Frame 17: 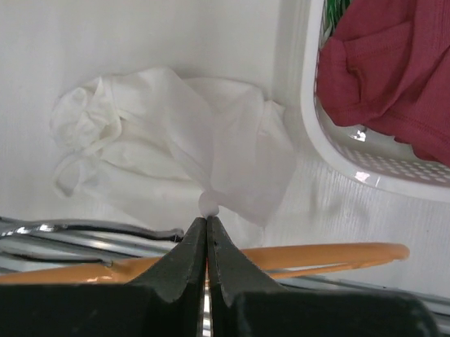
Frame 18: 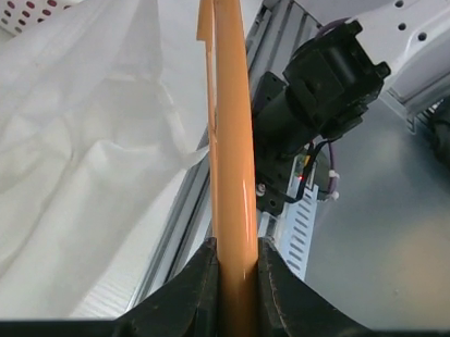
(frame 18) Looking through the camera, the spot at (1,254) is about 262 millimeters away.
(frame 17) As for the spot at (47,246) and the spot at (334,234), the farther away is the spot at (47,246).
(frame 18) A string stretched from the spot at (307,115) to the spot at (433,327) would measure 319 millimeters.
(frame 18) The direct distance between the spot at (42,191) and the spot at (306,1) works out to 563 millimeters.
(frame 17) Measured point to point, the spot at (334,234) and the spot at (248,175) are 112 millimeters apart.
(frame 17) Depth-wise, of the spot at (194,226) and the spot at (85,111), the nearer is the spot at (194,226).
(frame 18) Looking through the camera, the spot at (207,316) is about 83 millimeters away.
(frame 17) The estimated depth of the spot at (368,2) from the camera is 265 millimeters.
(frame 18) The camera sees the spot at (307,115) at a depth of 432 millimeters.
